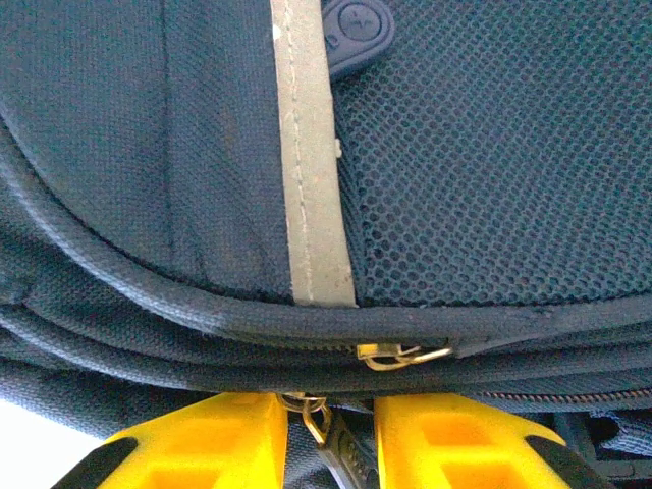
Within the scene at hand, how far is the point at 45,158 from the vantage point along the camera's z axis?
7.1 centimetres

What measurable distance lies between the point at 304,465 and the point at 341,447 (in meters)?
0.011

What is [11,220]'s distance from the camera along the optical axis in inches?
2.87

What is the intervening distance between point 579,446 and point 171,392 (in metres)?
0.102

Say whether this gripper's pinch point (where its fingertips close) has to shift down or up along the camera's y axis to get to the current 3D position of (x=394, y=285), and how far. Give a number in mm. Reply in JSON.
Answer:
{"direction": "up", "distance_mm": 28}

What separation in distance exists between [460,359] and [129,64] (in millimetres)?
89

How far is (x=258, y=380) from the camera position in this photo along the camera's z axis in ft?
0.256

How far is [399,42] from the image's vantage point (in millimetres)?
85

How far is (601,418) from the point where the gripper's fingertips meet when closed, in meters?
0.071

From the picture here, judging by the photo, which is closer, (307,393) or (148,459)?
(148,459)

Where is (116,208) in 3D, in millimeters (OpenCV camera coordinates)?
(-39, -7, 73)

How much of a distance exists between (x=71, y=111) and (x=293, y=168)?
0.043 metres

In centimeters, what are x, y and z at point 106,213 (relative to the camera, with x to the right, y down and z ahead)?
(-4.1, -0.6, 7.2)

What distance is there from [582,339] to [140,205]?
89mm

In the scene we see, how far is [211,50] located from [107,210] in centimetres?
3.9

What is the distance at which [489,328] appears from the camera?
0.069 m

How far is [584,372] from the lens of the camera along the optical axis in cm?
8.2

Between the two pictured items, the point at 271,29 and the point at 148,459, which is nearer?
the point at 148,459

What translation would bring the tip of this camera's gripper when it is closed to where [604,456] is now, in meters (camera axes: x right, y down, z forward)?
(0.071, 0.020, 0.010)

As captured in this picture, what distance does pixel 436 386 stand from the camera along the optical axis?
0.079 m

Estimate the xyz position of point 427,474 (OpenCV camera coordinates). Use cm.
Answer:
(1.4, 3.2, 5.5)

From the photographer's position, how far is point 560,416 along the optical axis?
10.3cm

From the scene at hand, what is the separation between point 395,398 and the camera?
0.077 metres

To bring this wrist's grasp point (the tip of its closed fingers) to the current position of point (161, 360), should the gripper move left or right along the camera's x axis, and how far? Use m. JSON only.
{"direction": "left", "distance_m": 0.033}
